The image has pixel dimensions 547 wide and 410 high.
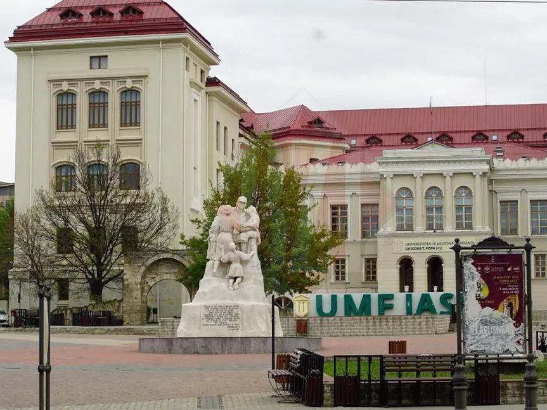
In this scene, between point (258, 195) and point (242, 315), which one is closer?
point (242, 315)

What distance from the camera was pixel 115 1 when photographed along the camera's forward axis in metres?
77.9

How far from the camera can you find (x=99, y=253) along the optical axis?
64712mm

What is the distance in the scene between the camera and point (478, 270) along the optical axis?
19.8 meters

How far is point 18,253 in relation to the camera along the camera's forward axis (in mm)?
69924

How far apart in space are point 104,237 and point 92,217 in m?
2.09

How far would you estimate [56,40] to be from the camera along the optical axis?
7596 centimetres

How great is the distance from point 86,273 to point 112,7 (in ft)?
70.0

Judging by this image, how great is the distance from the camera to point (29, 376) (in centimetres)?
2713

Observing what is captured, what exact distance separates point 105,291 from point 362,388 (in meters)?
54.1

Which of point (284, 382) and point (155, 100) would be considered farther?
point (155, 100)

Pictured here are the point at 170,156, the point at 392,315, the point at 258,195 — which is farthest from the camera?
the point at 170,156

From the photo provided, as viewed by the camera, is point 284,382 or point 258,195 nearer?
point 284,382

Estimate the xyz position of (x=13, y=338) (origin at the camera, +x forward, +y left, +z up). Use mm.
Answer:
(48580, 10974, -5623)

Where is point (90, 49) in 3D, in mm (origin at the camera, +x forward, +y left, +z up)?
(76150, 12104, 10343)

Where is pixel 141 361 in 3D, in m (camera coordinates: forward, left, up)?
(31.89, 3.68, -4.35)

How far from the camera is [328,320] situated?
1922 inches

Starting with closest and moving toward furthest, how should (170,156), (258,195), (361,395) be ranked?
1. (361,395)
2. (258,195)
3. (170,156)

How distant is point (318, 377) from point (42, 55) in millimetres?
60205

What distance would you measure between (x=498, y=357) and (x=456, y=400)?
8.86 feet

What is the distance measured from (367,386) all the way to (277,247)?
3891cm

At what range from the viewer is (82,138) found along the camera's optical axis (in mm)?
75537

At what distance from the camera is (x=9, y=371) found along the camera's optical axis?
95.4 feet
